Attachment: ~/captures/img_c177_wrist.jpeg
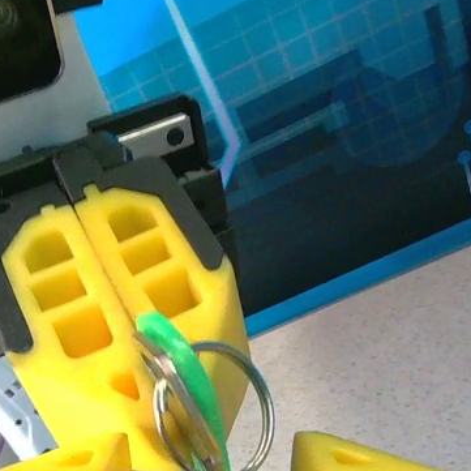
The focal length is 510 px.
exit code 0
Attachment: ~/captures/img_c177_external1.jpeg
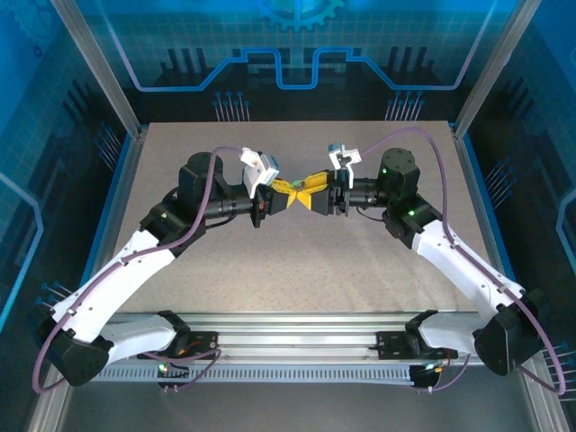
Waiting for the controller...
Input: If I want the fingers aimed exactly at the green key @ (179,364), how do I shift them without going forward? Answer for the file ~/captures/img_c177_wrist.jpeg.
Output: left: 0.5 centimeters / up: 1.8 centimeters
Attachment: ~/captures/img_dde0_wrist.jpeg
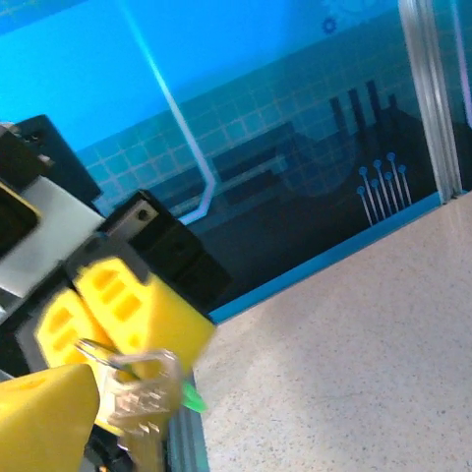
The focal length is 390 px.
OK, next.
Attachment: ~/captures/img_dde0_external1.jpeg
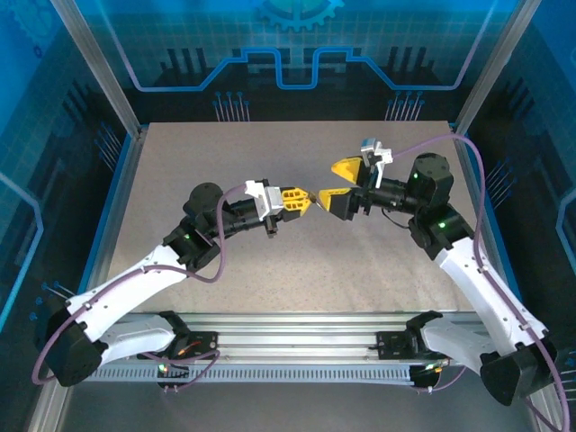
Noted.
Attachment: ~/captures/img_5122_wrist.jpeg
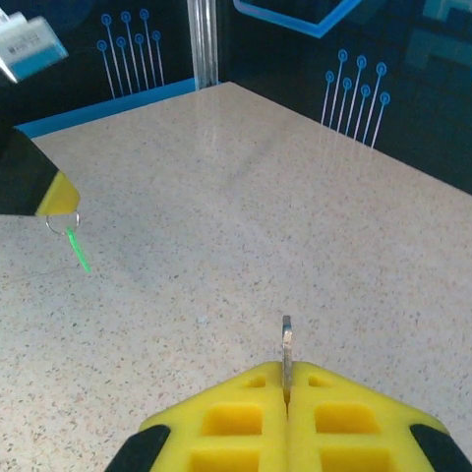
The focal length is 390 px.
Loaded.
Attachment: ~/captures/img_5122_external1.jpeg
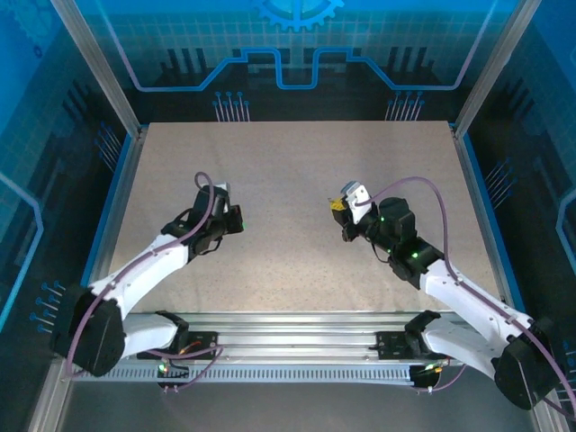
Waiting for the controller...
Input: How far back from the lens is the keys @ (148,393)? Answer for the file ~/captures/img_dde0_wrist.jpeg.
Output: 11.2 centimeters
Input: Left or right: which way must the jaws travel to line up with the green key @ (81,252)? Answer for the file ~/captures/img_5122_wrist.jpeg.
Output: left
